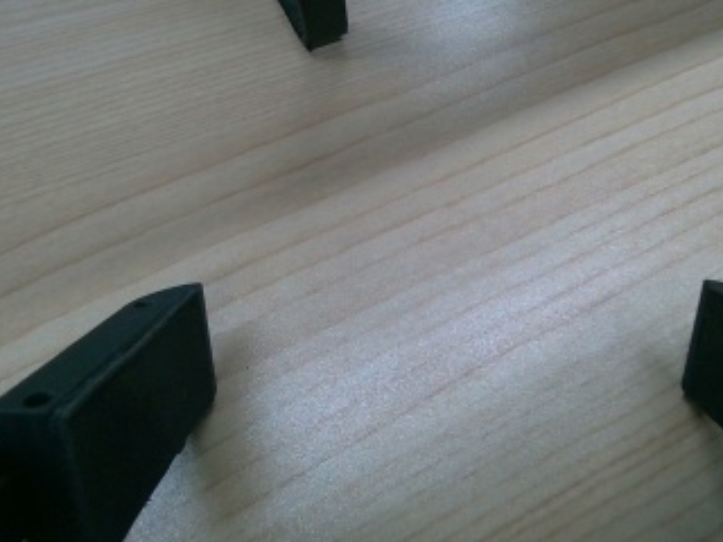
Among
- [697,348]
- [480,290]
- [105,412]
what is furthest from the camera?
[480,290]

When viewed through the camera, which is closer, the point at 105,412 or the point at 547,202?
the point at 105,412

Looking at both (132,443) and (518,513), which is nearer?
(132,443)

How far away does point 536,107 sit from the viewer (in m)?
0.17

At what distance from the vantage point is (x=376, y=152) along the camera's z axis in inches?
6.51

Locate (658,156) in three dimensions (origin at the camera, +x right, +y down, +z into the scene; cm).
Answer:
(10.0, -3.9, 15.8)

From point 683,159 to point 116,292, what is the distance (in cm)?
18.4

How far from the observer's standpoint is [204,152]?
169 mm

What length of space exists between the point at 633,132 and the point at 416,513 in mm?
142

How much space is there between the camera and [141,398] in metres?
0.08

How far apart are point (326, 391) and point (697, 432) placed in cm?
9.6

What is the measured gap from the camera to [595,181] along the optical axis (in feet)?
0.51

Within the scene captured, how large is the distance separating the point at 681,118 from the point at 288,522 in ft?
0.59

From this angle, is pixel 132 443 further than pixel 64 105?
No

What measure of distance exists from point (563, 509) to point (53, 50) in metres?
0.23

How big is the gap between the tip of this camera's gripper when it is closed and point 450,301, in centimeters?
2.8

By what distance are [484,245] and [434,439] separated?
59 mm

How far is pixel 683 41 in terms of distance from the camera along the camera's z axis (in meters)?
0.18

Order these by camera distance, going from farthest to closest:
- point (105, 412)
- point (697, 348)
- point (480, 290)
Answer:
point (480, 290) → point (697, 348) → point (105, 412)

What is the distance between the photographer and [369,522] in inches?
4.55

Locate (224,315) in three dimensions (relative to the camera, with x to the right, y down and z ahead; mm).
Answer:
(-38, 12, 142)

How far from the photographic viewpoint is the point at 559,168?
0.520ft

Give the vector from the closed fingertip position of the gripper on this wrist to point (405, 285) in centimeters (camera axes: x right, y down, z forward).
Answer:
(-0.5, -0.3, 3.0)

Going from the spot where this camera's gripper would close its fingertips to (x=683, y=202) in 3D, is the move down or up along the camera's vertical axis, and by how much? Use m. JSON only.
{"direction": "up", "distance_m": 0.030}

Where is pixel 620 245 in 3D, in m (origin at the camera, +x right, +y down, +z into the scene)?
(0.079, -0.008, 0.144)

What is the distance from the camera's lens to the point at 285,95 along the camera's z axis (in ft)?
0.59

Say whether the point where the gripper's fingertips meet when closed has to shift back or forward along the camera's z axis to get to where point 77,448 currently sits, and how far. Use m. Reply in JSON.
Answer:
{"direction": "back", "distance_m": 0.050}
